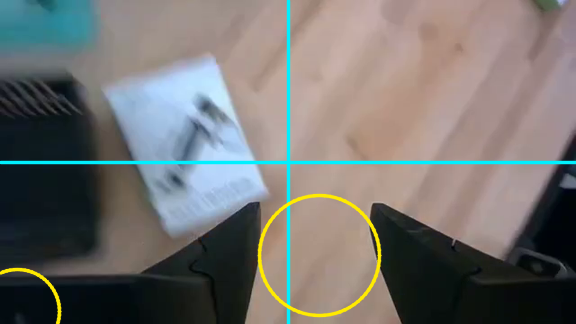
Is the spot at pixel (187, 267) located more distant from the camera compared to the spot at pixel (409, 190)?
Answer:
no
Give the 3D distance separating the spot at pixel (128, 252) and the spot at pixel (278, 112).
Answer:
~6.8 inches
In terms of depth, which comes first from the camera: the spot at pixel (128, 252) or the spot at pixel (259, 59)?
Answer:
the spot at pixel (128, 252)
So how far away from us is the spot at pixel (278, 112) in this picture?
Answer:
~11.0 inches
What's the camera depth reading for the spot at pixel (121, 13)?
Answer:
~9.5 inches
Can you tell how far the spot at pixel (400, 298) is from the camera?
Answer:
~3.3 inches
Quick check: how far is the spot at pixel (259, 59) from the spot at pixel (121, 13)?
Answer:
~4.8 inches
